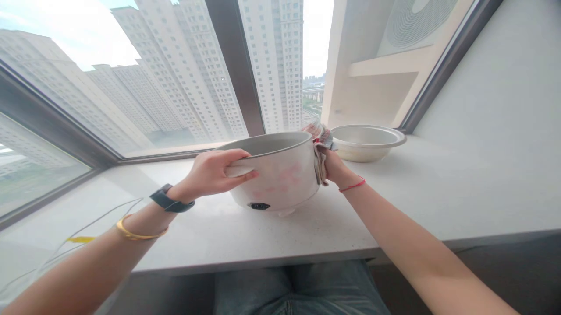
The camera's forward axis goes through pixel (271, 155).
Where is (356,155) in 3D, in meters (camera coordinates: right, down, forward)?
(0.285, 0.002, 0.456)

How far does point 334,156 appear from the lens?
0.290 metres

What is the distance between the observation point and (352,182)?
27.1 cm

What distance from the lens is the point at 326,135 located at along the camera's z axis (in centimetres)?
32.2

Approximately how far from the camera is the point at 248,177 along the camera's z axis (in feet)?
0.690

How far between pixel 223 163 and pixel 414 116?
0.834m

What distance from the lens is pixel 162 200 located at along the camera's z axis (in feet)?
0.591

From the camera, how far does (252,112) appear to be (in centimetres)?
51.6

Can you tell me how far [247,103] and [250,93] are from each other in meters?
0.045

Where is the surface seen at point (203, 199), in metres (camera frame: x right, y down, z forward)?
(-0.211, 0.181, 0.421)

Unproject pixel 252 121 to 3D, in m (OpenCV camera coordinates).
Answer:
(-0.079, -0.178, 0.540)

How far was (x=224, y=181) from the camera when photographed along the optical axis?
0.192 metres

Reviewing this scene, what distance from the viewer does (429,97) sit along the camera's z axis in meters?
0.525

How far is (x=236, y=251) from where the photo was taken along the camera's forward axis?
0.916 feet
